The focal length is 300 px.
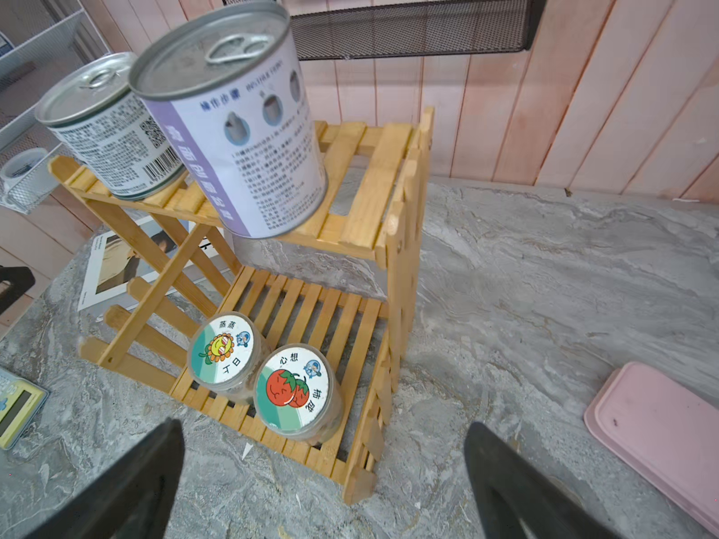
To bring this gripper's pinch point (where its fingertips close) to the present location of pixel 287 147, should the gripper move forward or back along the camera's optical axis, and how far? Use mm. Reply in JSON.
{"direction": "forward", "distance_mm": 48}

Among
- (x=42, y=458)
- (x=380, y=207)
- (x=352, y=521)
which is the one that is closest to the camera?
(x=380, y=207)

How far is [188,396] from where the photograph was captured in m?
0.392

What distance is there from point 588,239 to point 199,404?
0.590 meters

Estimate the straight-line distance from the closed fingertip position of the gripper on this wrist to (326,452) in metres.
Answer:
0.289

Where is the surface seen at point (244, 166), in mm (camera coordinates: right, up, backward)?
(-56, 46, -138)

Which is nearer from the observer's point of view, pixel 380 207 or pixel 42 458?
pixel 380 207

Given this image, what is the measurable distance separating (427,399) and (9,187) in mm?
777

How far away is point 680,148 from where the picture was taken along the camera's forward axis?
1.476ft

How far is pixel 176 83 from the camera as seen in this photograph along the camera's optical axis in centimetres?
12.3

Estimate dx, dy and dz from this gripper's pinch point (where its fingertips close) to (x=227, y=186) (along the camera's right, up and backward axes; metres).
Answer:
(-0.056, 0.089, -0.050)

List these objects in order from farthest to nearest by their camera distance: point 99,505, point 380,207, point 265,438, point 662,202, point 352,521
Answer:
point 662,202 > point 265,438 > point 352,521 > point 380,207 > point 99,505

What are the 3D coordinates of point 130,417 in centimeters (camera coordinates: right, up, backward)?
(-33.3, -20.1, -40.2)

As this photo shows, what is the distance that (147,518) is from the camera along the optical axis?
0.074 metres

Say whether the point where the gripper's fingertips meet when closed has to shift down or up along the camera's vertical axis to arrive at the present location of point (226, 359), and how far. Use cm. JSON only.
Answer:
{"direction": "down", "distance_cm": 4.3}

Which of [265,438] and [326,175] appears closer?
[326,175]

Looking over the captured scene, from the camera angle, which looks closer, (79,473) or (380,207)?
(380,207)

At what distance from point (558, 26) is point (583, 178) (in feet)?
0.715

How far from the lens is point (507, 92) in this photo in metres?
0.459

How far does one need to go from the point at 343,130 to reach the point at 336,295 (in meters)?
0.265

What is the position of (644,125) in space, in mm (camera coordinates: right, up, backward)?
(366, 176, -442)

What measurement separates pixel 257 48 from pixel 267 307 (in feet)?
1.211

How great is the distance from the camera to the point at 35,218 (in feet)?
1.818

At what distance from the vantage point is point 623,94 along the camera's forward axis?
42.4cm

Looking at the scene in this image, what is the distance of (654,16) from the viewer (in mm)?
367

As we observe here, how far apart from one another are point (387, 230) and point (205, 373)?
26.9cm

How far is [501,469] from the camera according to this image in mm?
84
